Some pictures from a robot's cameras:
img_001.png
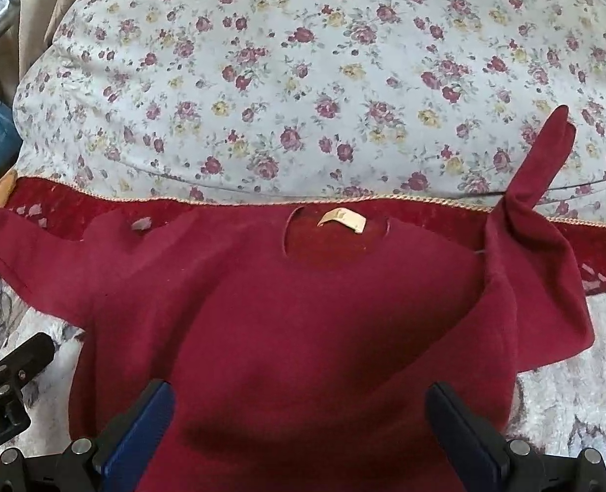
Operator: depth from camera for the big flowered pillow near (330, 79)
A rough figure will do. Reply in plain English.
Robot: In this image, the depth of the big flowered pillow near (330, 79) is roughly 331 millimetres.
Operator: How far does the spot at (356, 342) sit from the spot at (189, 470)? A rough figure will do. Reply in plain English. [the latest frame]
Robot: In the real scene, the spot at (189, 470) and the spot at (356, 342) are separated by 135 millimetres, point to point.
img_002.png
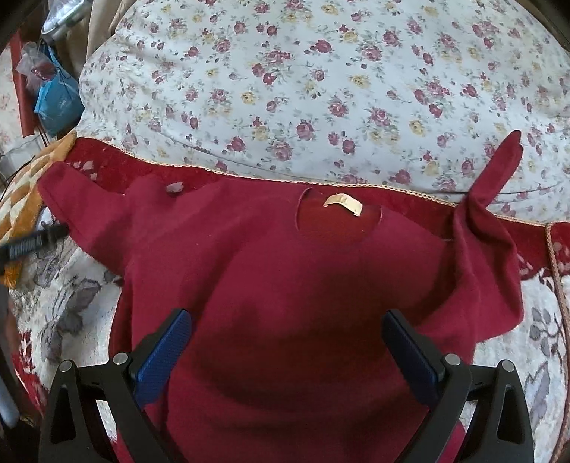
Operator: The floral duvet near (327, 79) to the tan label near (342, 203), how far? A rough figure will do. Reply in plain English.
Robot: Measured point to point, the floral duvet near (327, 79) and the tan label near (342, 203) are 193 millimetres apart.
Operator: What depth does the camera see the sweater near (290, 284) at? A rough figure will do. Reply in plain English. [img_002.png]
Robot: The camera sees the sweater near (290, 284) at a depth of 195 millimetres.
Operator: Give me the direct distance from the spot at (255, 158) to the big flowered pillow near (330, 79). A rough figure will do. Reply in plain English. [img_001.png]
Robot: Straight-line distance, the spot at (255, 158) to the big flowered pillow near (330, 79): 139 millimetres.
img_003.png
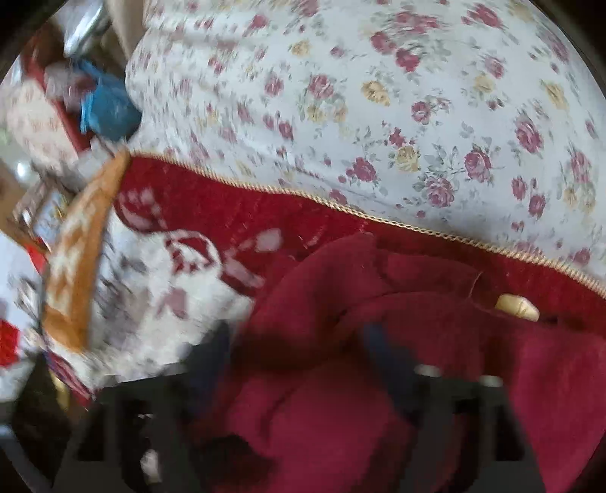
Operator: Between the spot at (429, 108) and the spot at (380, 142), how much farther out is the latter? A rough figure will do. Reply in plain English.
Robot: The difference in camera distance, the spot at (380, 142) minus the spot at (429, 108), is 45 millimetres.
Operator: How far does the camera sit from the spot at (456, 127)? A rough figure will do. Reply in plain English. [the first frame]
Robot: The image puts the spot at (456, 127) at a depth of 311 millimetres.
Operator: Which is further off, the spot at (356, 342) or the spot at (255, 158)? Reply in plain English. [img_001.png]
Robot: In terms of distance to the camera, between the spot at (356, 342) and the spot at (255, 158) the larger belongs to the spot at (255, 158).
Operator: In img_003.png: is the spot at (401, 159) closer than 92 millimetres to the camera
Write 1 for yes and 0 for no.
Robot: 0
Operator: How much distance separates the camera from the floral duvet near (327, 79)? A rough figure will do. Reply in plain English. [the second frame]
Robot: The floral duvet near (327, 79) sits 283 millimetres from the camera.
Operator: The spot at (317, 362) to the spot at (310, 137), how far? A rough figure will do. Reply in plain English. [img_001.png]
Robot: The spot at (317, 362) and the spot at (310, 137) are 268 millimetres apart.
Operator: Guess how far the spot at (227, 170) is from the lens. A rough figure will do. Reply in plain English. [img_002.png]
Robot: The depth of the spot at (227, 170) is 383 millimetres.
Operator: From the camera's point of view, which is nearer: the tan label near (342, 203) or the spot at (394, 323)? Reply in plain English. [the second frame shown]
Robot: Of the tan label near (342, 203) and the spot at (394, 323), the lower depth value goes to the spot at (394, 323).
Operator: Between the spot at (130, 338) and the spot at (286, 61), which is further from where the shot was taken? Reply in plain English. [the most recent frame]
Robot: Of the spot at (286, 61) and the spot at (130, 338), the more distant from the viewpoint is the spot at (130, 338).
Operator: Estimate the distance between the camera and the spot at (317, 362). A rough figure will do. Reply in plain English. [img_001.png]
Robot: In camera coordinates, the spot at (317, 362) has a depth of 182 millimetres.
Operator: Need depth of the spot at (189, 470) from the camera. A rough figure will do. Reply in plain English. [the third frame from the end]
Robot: The distance between the lens and the spot at (189, 470) is 127 millimetres.
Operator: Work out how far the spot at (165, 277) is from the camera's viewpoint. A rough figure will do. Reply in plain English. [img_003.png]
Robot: The spot at (165, 277) sits 303 millimetres from the camera.
